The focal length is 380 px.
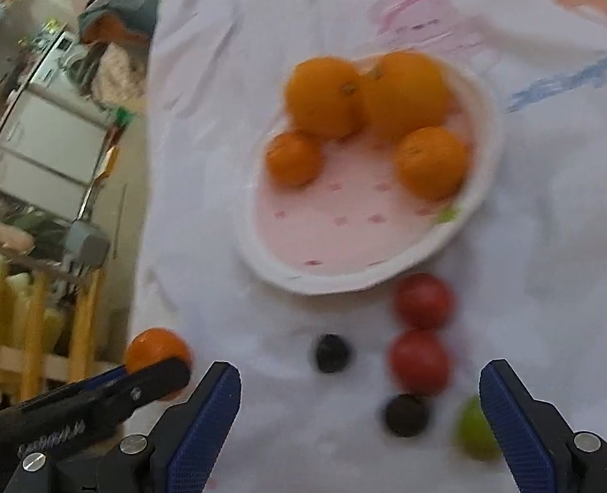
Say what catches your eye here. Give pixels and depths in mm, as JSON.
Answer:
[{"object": "small tomatoes", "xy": [420, 362], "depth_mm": 175}]

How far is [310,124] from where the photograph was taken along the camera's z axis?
26.6 cm

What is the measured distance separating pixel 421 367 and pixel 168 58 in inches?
19.03

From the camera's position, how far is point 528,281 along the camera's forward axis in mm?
171

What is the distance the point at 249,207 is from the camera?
291 mm

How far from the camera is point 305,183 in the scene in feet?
0.954

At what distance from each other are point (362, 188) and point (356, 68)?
9.2 centimetres

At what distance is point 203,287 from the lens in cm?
29.7

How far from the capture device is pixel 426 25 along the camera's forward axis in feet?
0.886

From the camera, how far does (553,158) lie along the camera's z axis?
0.177 meters

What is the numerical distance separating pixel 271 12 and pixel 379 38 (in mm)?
195

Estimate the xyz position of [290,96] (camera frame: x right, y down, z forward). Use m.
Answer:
(-0.012, -0.109, 0.265)

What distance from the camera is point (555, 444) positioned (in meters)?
0.062

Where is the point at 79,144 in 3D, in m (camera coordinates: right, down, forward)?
(-1.575, -0.711, 2.277)

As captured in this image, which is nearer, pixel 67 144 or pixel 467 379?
pixel 467 379

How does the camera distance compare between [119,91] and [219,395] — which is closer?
[219,395]

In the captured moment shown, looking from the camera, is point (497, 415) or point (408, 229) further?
point (408, 229)

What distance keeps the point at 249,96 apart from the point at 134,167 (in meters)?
1.801
